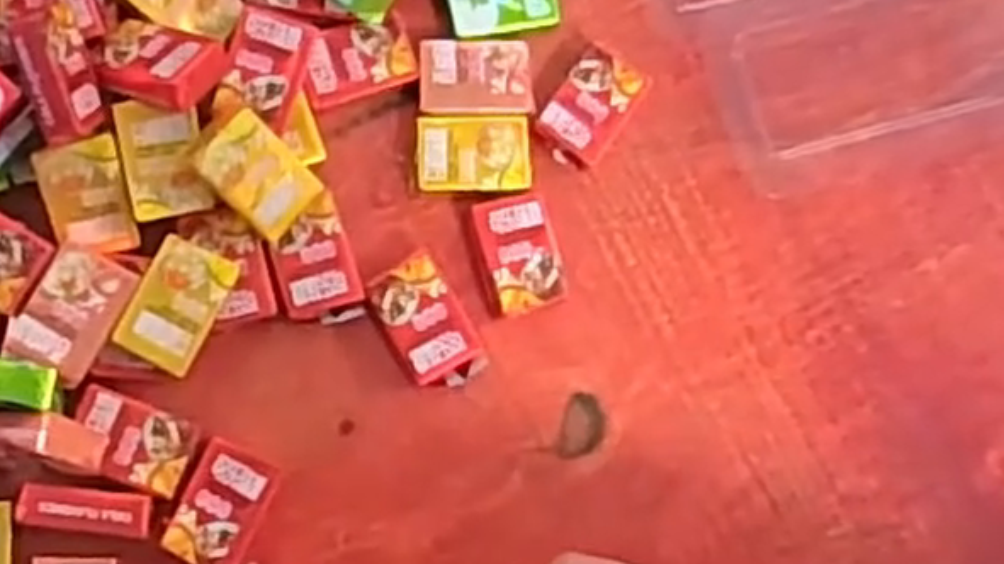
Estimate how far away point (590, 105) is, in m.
0.278
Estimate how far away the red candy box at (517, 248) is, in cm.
27.6
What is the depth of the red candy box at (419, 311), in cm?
27.1
